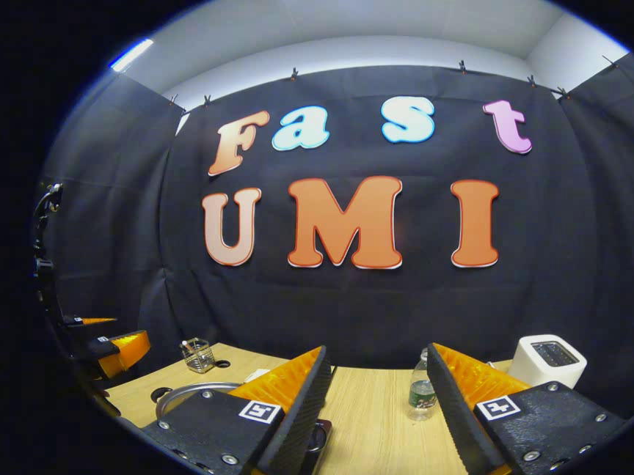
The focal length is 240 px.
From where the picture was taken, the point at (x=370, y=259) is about 611 millimetres away.
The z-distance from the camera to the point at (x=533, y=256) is 460 millimetres.
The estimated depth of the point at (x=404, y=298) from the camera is 582 millimetres.
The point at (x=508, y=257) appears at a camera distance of 489 millimetres.
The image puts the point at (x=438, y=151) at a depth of 561 millimetres.
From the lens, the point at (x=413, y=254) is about 578 millimetres away.
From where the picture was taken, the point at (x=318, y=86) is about 703 millimetres away.
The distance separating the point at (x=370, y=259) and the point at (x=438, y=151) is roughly 404 millimetres.
